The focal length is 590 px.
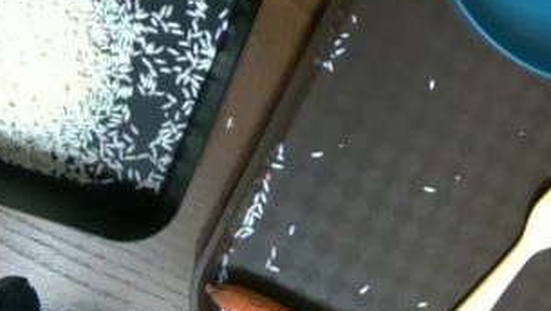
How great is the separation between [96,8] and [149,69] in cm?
4.1

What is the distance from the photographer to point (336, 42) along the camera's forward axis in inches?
12.76

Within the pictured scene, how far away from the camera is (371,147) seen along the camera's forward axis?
0.336m

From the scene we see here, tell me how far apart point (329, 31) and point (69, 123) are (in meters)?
0.147

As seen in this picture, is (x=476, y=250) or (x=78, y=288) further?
(x=476, y=250)

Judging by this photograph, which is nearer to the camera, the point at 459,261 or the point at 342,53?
the point at 342,53

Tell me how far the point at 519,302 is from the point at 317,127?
0.171 metres

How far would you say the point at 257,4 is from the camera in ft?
1.031

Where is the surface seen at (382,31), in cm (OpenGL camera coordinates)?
(6.1, 7.1, -32.7)

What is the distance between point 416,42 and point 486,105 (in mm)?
59

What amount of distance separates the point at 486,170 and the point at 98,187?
8.77 inches

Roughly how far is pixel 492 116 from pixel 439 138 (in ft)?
0.117

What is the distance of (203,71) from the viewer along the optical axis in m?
0.317

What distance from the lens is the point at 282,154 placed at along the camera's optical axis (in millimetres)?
329

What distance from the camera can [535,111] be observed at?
348mm

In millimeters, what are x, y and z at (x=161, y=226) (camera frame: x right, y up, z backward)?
(-59, -37, -318)

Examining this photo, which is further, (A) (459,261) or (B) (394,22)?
(A) (459,261)

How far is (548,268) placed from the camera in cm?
36.5

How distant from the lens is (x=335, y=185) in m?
0.336

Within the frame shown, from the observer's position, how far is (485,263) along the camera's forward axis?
358 mm

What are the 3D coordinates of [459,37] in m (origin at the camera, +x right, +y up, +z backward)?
(0.109, 0.070, -0.334)
